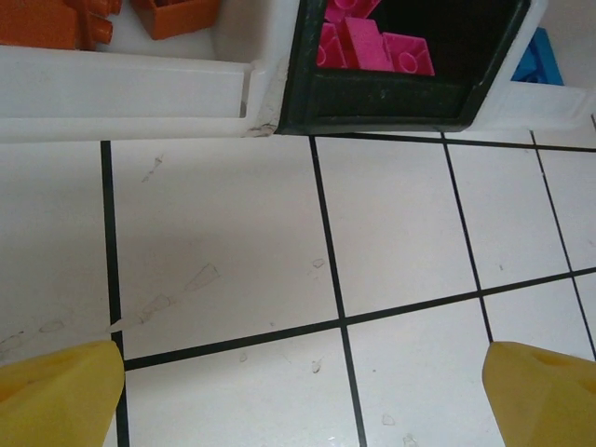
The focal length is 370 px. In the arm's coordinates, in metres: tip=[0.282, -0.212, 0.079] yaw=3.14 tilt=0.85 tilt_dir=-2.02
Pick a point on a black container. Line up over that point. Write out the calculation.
Black container: at (468, 34)
Going straight down, the gripper lands at: (225, 348)
Gap right in the picture ~ 0.102 m
Gap up in the picture ~ 0.154 m
Picture right, in the arm's axes = (cos(yaw), sin(yaw)) = (cos(3.14), sin(3.14)) = (-1.000, 0.002)
Picture up, in the arm's axes = (-sin(yaw), cos(yaw)) = (-0.002, -1.000)
Move = gap right * picture right + gap up * picture up = 0.102 * (-1.000, 0.002) + 0.154 * (-0.002, -1.000) = (-0.102, -0.154) m
Goal = tip + move = (0.282, -0.212) + (-0.102, -0.154) = (0.180, -0.366) m
Distance to move = sqrt((-0.102)**2 + (-0.154)**2) = 0.185 m
Lined up before the move (within 0.02 m)? 0.185 >= 0.02, so no
